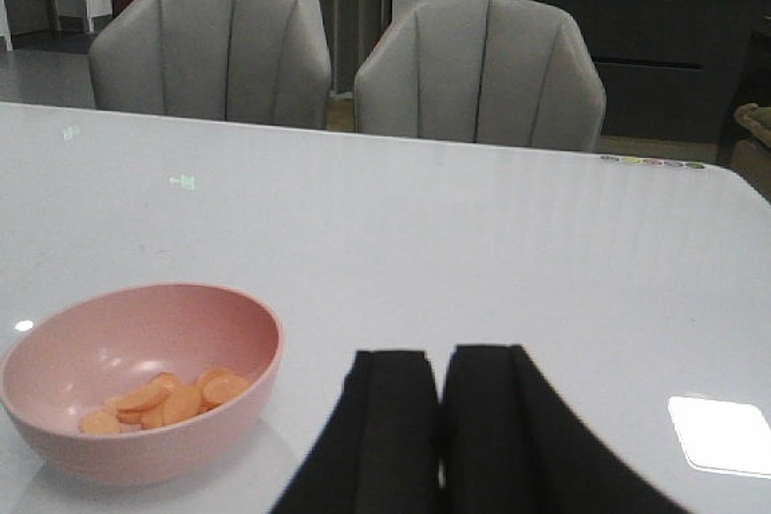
* **lateral correction for the pink bowl near 102,347 (inches):** left 7.3
* **the pink bowl near 102,347 forward offset from the fingertips along the gripper's pointing direction (inches):** 8.9
